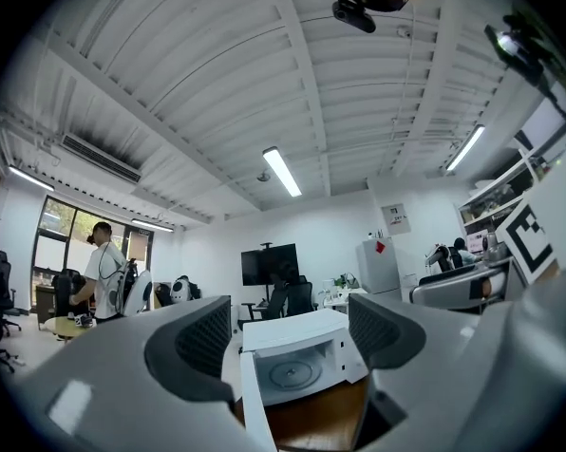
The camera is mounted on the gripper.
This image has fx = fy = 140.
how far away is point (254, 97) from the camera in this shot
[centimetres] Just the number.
132.9

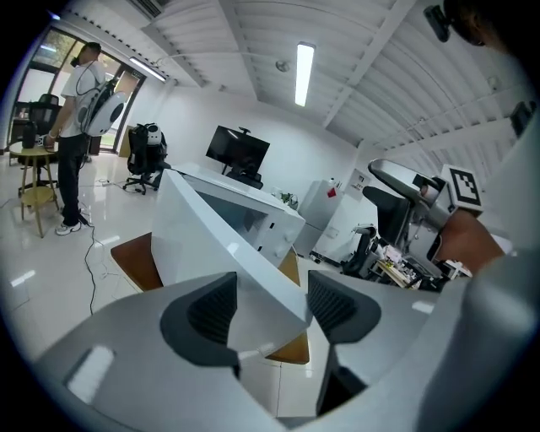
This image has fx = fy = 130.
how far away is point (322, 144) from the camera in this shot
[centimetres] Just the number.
255.1

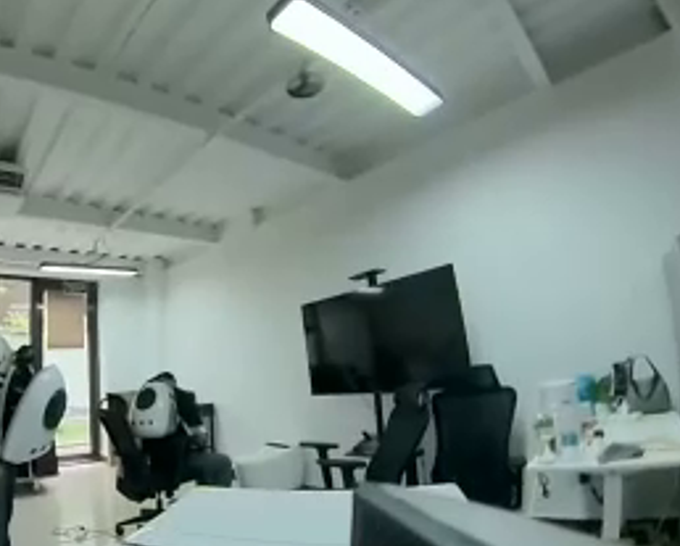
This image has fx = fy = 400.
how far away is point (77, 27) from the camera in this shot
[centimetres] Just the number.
161.9

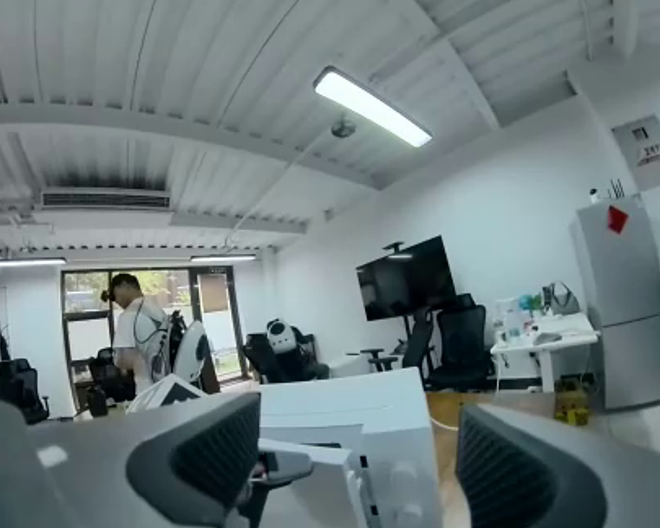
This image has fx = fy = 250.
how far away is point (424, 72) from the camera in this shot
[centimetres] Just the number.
179.9

